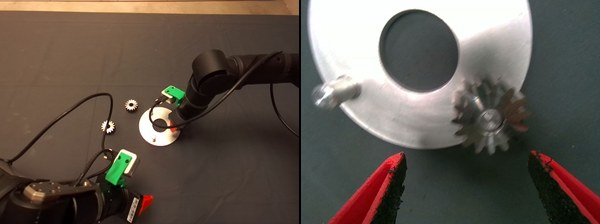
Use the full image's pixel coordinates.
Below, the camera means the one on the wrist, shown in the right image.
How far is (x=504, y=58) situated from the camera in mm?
109

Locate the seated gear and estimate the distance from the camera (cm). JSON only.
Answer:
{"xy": [491, 119], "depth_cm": 9.5}

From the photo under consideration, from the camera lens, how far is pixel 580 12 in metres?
0.103

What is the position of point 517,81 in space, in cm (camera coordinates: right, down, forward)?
(4.2, -2.1, 11.4)

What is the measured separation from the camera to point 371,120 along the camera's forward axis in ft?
0.427

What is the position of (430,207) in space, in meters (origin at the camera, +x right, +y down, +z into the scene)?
(-0.020, 0.087, 0.169)

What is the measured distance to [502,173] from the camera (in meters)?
0.149

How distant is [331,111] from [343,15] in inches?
2.75

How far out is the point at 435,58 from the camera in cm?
11.6

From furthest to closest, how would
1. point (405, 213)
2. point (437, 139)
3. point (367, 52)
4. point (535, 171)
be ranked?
point (405, 213) → point (437, 139) → point (367, 52) → point (535, 171)

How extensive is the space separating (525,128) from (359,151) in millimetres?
129

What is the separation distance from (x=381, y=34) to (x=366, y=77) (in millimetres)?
30

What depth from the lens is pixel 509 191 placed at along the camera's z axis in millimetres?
156

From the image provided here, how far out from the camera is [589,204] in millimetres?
64

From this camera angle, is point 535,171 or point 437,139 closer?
point 535,171

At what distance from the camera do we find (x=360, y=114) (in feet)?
0.422

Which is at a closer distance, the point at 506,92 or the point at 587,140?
the point at 506,92

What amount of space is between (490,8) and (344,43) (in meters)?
0.090
